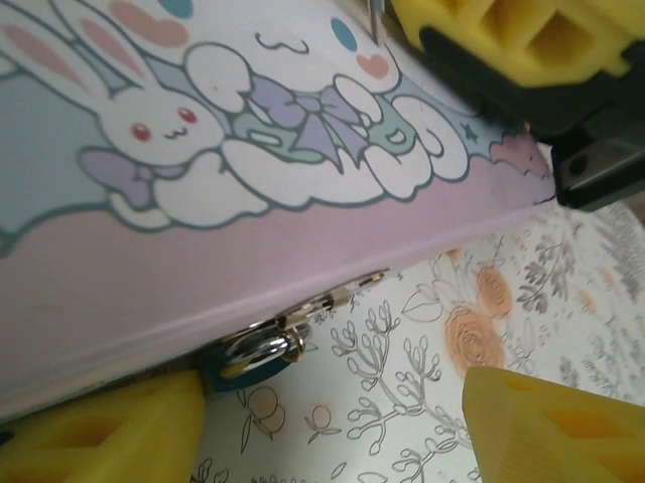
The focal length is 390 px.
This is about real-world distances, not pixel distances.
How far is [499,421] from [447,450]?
8.1 centimetres

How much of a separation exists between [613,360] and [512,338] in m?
0.106

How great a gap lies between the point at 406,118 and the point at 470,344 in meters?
0.135

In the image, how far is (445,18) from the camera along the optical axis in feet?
0.257

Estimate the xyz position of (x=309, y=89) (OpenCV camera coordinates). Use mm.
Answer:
(-3, -24, 62)

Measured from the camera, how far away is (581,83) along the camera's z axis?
0.077 metres

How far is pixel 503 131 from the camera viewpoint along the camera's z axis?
9.2 centimetres

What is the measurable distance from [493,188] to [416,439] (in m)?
0.100

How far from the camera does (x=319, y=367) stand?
129 mm

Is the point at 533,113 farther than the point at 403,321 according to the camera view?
No

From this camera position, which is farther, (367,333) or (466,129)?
(367,333)

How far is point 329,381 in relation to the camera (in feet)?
0.423

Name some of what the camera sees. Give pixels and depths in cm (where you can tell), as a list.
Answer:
- padlock (245,359): 8.9 cm
- pale blue cartoon tin (252,251)

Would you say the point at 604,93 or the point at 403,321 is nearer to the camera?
the point at 604,93

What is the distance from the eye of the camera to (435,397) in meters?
0.152

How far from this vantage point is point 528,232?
0.844 ft

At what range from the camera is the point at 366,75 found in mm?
71

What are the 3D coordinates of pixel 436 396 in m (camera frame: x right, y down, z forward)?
(0.043, 0.060, 0.152)
